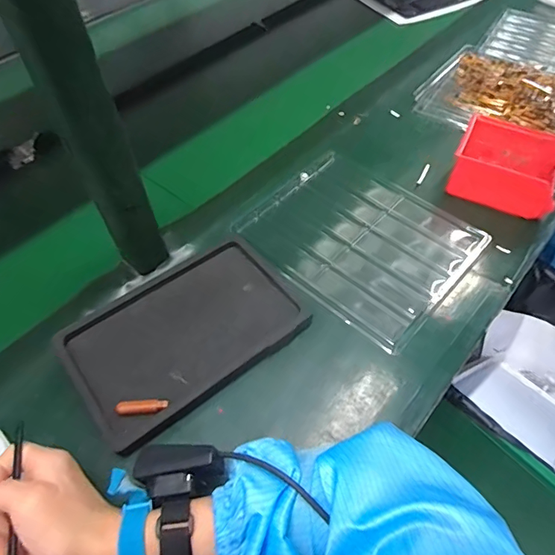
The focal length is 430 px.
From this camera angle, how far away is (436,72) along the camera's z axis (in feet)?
2.592

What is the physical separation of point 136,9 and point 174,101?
1.358 ft

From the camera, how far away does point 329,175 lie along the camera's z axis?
64.0cm

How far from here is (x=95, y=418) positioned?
42.8 centimetres

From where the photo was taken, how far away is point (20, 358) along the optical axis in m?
0.469

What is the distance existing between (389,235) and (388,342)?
6.49 inches

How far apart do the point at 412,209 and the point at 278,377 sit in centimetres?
31.4

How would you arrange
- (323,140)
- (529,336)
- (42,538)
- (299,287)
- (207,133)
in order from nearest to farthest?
(42,538) < (299,287) < (323,140) < (207,133) < (529,336)

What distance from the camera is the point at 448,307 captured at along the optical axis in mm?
509

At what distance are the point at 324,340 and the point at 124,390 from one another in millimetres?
217

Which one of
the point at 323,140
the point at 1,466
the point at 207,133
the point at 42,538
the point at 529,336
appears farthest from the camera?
the point at 529,336

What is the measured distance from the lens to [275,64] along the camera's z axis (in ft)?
2.900

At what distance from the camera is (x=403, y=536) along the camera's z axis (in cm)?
28.7

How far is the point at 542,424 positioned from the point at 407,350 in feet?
1.204

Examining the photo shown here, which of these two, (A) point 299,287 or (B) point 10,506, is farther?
(A) point 299,287

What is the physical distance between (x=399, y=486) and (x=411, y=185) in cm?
44.0

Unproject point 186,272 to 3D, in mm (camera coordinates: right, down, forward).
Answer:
(-111, -6, 529)

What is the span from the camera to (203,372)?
1.472 ft

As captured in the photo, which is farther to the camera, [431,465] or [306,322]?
[306,322]

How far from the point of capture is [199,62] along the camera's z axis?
859 mm

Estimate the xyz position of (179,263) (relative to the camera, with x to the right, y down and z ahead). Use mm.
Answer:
(-122, -17, 535)

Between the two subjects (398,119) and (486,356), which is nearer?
(398,119)

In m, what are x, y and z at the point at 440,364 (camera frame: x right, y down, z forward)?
(0.176, 0.094, 0.466)
